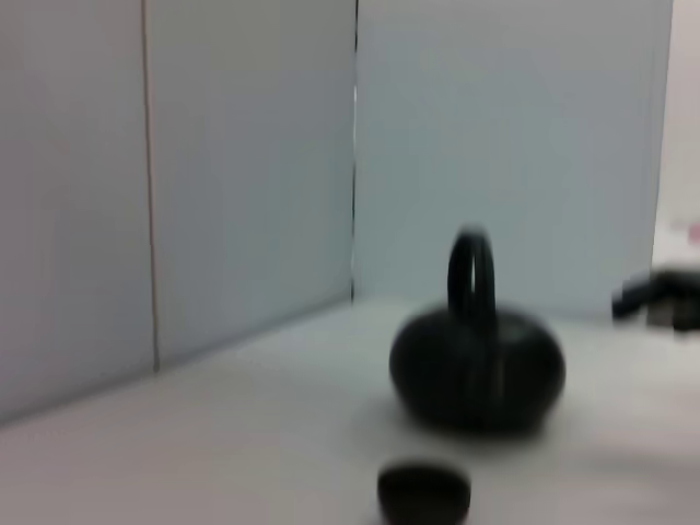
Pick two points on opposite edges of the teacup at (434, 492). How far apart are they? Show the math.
Real size: about 4.9 cm
Opposite edges: (377, 492), (470, 492)
Size in the image = 470 - 377 = 93 px
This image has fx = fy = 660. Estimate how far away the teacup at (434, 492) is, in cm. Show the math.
Distance from the camera = focal length * real size / size in the image = 660 * 4.9 / 93 = 34.8 cm
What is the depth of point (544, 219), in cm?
86.2
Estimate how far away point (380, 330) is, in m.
0.81
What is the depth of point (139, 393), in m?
0.59
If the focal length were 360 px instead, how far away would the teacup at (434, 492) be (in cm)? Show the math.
Distance from the camera = focal length * real size / size in the image = 360 * 4.9 / 93 = 19.0 cm
